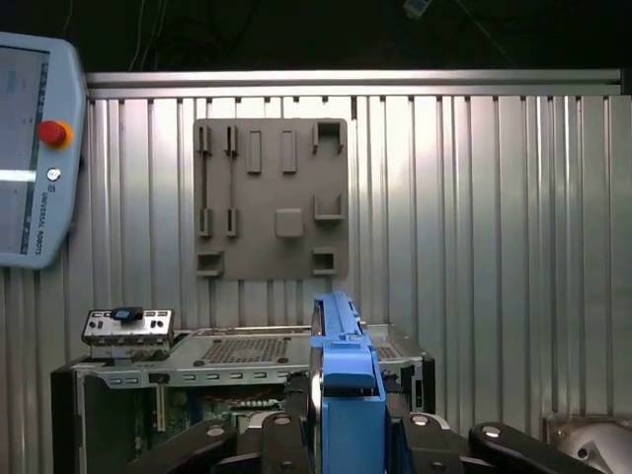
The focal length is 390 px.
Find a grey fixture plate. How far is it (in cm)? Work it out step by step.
Pixel: (272, 197)
Edge pixels: (272, 118), (272, 280)
Span in the image = 280 - 118 = 162 px
Real span ≈ 22.0 cm
Distance from the camera = focal length × real span / span in the image = 390 × 22.0 / 162 = 53.0 cm
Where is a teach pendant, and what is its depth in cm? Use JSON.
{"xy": [30, 147], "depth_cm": 49.5}
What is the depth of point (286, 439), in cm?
10.2
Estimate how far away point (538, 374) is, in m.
0.546
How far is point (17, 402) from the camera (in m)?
0.528
